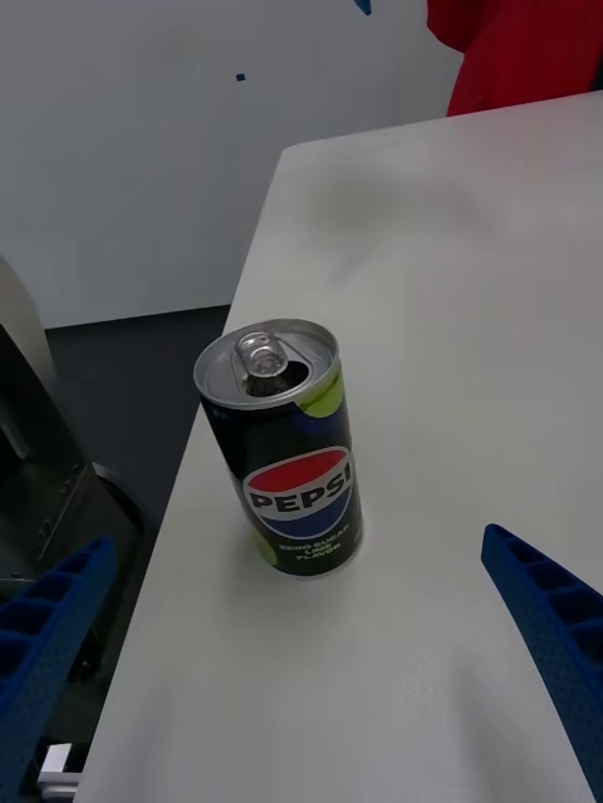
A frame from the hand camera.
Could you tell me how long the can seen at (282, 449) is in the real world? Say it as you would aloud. eleven centimetres
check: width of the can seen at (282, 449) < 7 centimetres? yes
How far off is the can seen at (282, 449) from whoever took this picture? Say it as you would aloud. seventeen centimetres
